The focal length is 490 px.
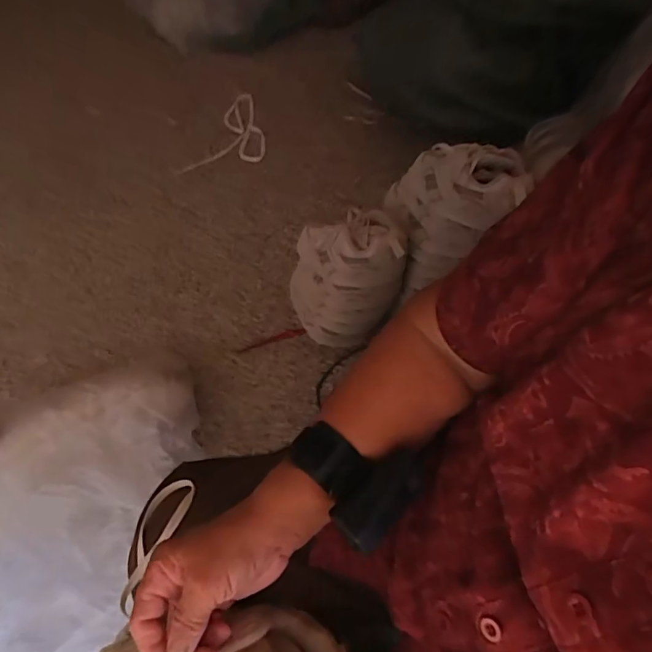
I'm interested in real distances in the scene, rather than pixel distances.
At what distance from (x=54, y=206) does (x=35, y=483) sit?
28.85 inches

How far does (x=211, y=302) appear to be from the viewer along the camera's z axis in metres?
1.02

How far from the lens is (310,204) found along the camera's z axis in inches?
44.48

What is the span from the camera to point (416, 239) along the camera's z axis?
778mm

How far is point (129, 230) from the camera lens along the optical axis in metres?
1.11

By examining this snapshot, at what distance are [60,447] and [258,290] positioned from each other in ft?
1.53

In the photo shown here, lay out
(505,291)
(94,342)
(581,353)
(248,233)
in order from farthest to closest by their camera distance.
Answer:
(248,233) → (94,342) → (505,291) → (581,353)

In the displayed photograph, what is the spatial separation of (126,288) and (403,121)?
0.70 m

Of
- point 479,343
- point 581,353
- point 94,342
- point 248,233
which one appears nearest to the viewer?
point 581,353

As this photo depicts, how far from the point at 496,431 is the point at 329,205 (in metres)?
0.87

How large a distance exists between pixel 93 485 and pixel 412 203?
63.1 centimetres

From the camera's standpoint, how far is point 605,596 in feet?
0.70

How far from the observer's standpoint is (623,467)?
0.20 meters

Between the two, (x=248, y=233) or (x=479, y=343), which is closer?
(x=479, y=343)

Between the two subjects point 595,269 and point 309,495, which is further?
point 309,495

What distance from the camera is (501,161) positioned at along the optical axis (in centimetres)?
67.0

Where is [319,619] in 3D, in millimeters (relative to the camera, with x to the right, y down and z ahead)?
(-5, 243, 405)

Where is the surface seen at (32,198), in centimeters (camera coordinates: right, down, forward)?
(-69.1, -30.0, 115.2)

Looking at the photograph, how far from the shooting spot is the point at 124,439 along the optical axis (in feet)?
2.39

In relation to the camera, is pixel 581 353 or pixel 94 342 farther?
pixel 94 342

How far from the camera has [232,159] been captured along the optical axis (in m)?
1.17

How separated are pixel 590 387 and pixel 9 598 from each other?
75.0 cm

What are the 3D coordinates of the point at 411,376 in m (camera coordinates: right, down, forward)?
(0.062, 0.036, 0.354)
